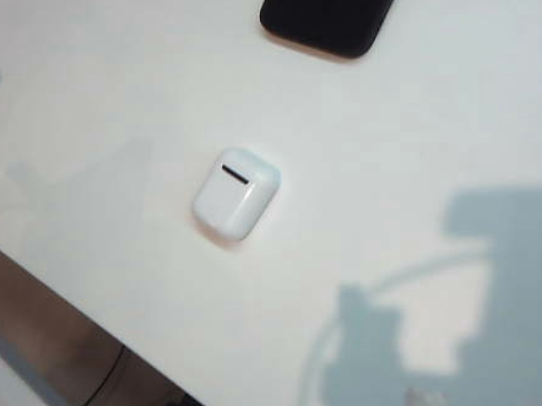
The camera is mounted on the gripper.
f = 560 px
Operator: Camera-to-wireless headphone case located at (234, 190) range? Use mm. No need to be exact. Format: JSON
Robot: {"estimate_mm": 348}
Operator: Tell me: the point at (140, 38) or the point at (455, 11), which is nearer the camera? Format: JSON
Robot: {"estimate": "point at (455, 11)"}
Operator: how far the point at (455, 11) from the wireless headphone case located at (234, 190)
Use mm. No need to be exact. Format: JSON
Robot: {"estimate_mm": 169}
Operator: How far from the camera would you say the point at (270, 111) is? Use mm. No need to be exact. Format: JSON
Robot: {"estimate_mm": 374}
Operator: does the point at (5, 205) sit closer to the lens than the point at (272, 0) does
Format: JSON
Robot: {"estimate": false}
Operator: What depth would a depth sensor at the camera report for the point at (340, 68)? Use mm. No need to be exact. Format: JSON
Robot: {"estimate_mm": 361}
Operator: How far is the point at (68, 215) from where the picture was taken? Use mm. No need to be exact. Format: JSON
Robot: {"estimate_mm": 424}
